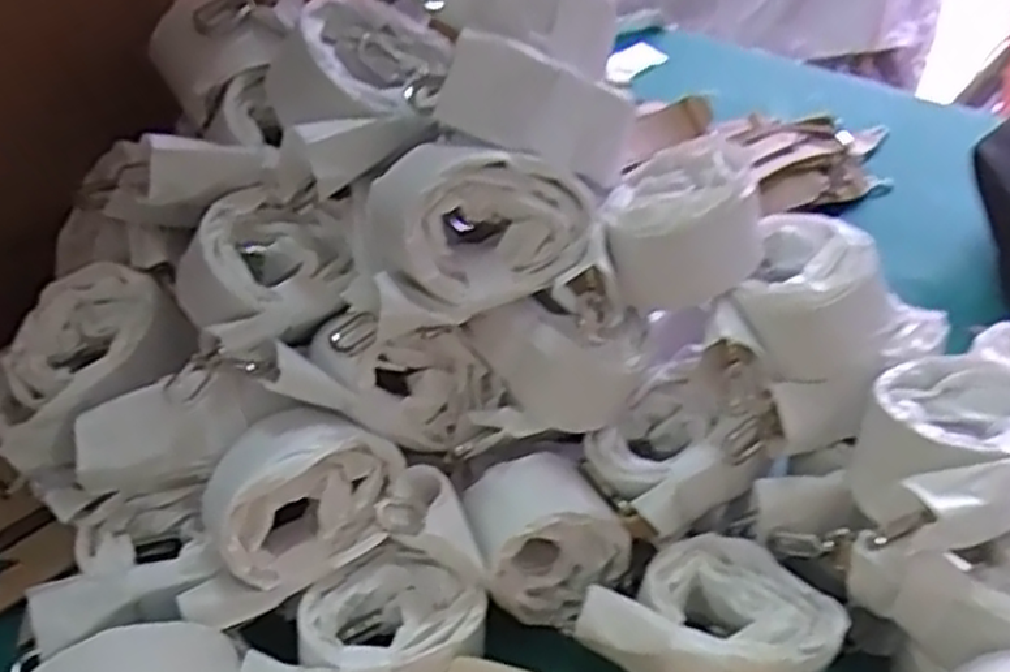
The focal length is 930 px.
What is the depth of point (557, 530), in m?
0.444
